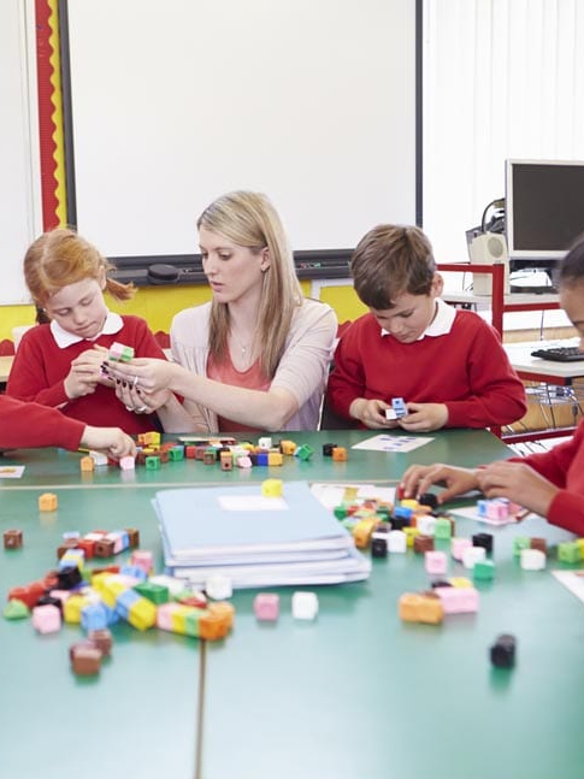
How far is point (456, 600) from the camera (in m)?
1.161
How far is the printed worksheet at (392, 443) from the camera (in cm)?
226.8
